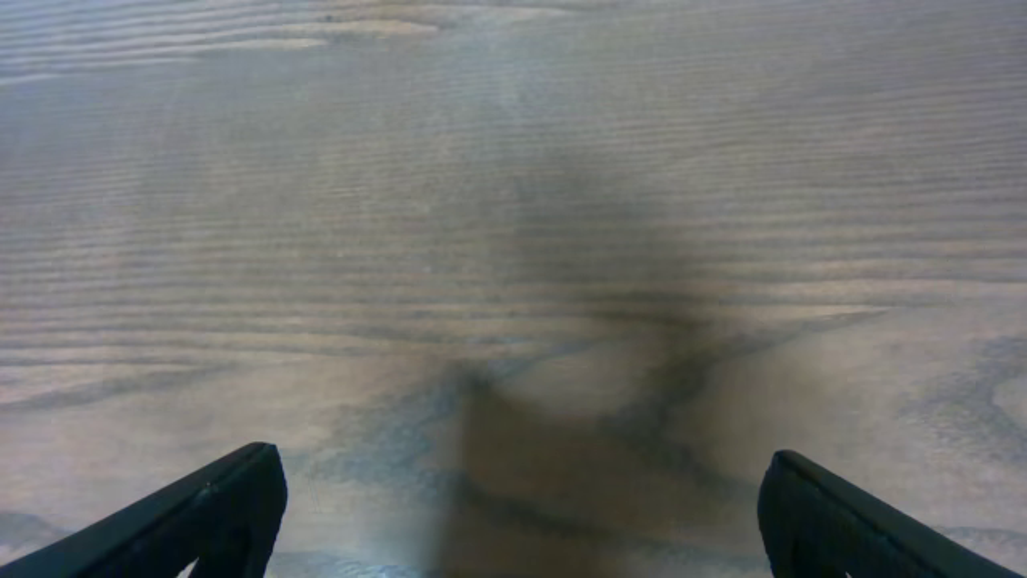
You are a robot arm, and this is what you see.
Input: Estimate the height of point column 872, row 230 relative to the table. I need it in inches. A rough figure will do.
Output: 0 inches.
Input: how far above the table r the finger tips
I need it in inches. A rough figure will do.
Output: 3 inches.
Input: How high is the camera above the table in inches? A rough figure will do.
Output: 7 inches.
